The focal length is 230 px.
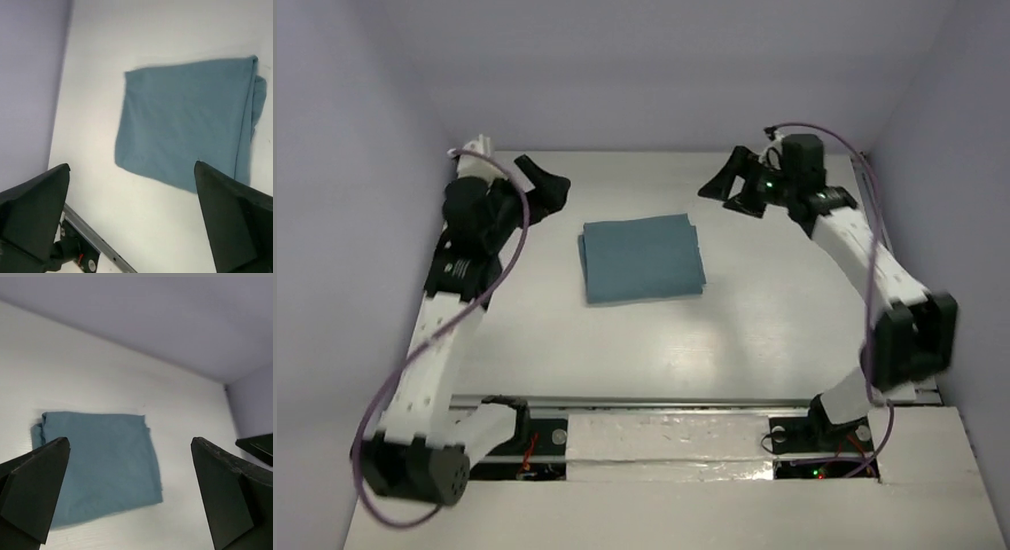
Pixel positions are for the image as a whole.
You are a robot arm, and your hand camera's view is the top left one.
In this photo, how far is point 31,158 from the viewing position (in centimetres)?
79.4

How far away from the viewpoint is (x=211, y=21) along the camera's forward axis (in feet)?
1.210

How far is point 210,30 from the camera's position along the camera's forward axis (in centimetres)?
37.0

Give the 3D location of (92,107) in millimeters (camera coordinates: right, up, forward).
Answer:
(-121, 79, 620)

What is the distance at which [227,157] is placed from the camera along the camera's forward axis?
1.130 feet

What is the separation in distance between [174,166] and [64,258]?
0.420m

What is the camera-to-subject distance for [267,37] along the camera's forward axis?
307mm

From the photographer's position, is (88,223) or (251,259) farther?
(88,223)

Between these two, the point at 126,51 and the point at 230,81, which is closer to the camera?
the point at 230,81

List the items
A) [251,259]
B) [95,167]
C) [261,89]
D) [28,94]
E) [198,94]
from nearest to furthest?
[251,259], [261,89], [198,94], [95,167], [28,94]

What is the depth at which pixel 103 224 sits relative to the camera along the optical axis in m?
0.583

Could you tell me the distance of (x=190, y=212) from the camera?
0.396 meters

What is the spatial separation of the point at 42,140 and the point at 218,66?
654 millimetres

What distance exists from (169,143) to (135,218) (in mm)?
196

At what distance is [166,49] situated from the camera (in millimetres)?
436

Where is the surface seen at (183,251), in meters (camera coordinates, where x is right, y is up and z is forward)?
(0.086, -0.210, 0.405)

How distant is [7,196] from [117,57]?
500mm

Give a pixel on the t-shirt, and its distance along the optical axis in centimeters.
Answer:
[184, 127], 40.3 centimeters
